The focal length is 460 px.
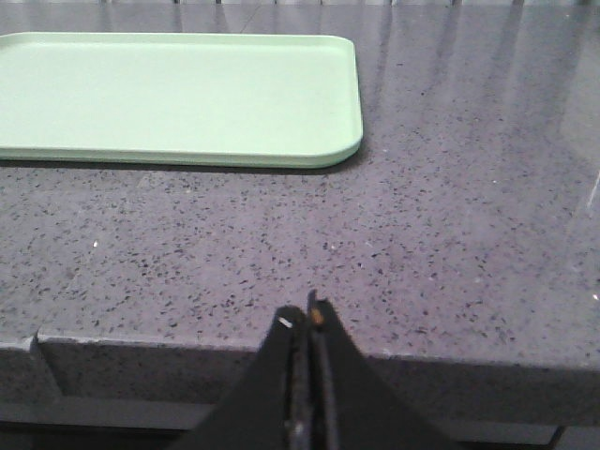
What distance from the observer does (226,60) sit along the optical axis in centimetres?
45.0

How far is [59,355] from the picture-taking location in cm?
18.0

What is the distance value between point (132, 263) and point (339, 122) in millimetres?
185

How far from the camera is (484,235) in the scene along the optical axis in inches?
8.94

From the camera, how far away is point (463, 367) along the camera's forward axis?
0.554ft

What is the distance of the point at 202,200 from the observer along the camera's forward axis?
0.842 feet

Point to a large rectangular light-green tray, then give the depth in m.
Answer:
[179, 94], 0.377 m

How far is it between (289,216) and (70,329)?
0.371 feet

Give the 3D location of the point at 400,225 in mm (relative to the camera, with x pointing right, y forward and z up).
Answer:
(53, 235, -6)

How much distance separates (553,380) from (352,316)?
0.245 ft

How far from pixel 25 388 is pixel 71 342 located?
0.032 metres

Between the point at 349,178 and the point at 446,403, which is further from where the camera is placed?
the point at 349,178

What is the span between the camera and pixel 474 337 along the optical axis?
0.177 meters

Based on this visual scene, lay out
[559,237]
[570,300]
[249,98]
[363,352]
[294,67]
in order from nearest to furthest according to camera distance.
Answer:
[363,352], [570,300], [559,237], [249,98], [294,67]

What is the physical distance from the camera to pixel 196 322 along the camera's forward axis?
0.184m

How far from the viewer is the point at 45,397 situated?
0.617 feet

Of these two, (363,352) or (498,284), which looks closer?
(363,352)

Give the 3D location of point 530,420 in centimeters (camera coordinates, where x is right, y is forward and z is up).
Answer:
(9.0, 17.9, -7.9)
